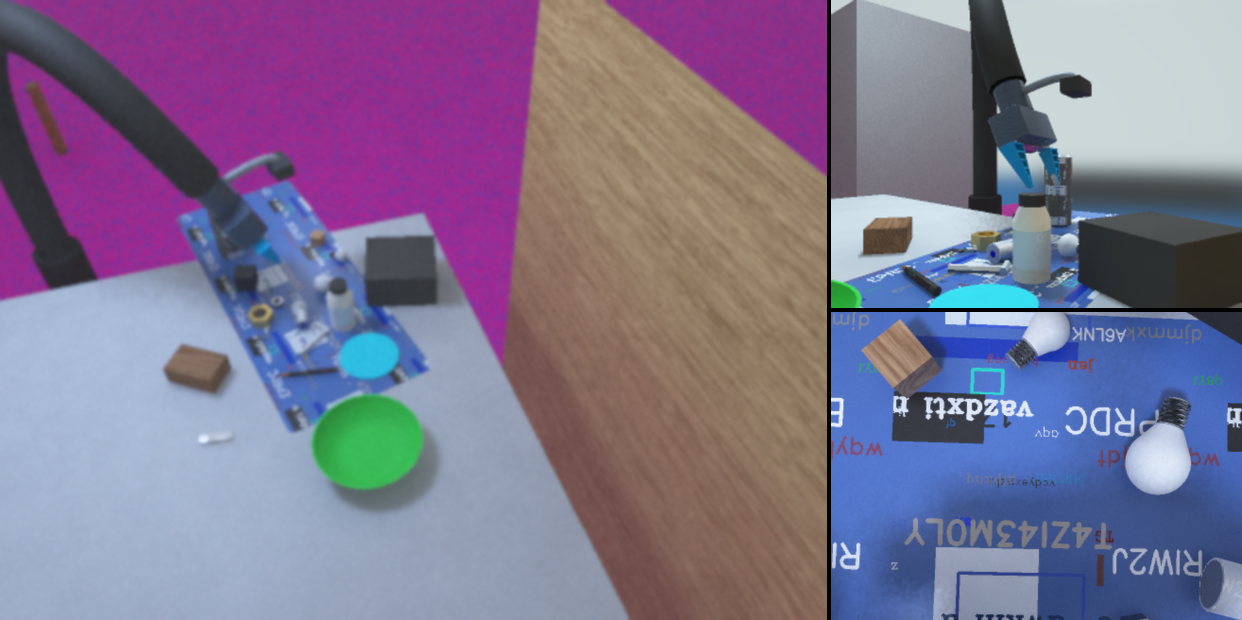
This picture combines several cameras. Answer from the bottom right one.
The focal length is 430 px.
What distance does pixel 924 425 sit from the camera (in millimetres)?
223

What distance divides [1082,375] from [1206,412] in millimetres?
68

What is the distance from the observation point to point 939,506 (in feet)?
0.724

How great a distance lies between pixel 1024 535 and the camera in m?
0.221

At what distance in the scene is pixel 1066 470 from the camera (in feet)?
0.732

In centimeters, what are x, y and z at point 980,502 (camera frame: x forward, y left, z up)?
(22.1, 2.8, -1.9)

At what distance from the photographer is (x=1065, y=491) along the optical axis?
0.730 ft

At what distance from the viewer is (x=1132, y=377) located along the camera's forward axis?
227mm

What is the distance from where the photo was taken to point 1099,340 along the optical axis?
8.98 inches

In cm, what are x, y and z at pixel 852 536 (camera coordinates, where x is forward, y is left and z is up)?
(21.9, 9.2, -3.5)

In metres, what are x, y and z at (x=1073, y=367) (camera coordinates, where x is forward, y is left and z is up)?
(0.227, -0.019, 0.052)

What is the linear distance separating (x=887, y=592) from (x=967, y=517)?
54mm

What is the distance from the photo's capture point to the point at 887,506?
0.723ft

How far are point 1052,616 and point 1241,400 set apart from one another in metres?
0.150

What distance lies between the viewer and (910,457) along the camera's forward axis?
0.729ft
